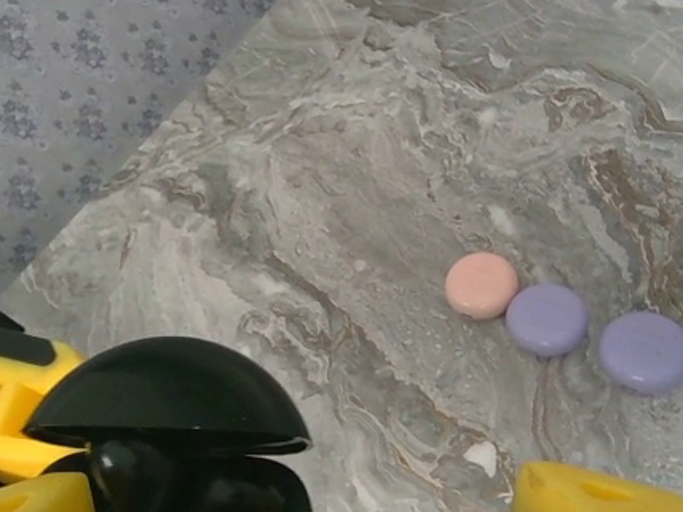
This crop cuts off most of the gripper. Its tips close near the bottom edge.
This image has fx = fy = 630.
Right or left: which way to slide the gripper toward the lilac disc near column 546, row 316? right
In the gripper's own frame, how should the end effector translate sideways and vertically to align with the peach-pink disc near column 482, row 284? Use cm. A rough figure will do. 13 cm to the right and 12 cm down
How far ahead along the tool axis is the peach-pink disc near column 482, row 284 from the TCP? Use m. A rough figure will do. about 0.31 m
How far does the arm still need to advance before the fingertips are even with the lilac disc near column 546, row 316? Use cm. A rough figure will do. about 27 cm
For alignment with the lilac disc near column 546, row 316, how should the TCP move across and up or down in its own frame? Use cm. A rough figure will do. 16 cm to the right and 13 cm down
